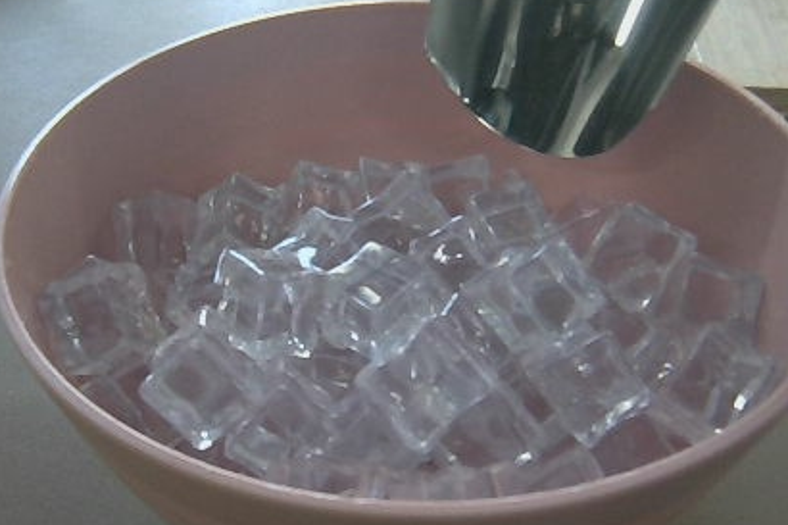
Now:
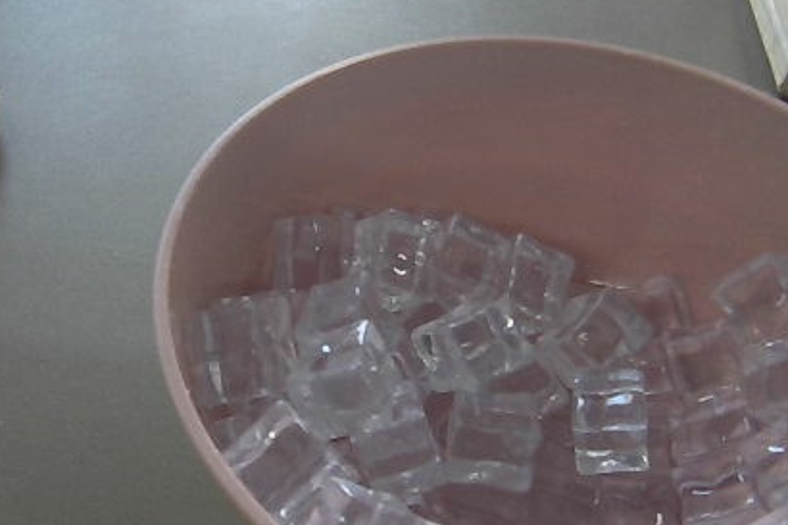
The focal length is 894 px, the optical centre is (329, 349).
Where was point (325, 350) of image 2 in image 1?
moved
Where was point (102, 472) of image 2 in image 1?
out of view
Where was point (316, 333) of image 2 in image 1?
moved
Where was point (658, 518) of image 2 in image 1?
moved
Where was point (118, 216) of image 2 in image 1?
hidden
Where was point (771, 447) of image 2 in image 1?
moved
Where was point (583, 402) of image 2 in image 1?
moved
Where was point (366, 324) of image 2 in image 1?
moved
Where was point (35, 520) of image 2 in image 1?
out of view
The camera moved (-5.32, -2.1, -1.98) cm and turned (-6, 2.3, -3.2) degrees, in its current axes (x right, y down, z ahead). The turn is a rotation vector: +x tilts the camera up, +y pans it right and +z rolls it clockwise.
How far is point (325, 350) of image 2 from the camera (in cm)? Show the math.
Match in image 1: it moved, so can't triangulate
Depth by eye ≈ 23.5 cm
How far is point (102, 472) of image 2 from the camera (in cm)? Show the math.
Match in image 1: out of view, so can't triangulate
Depth by eye ≈ 28.7 cm
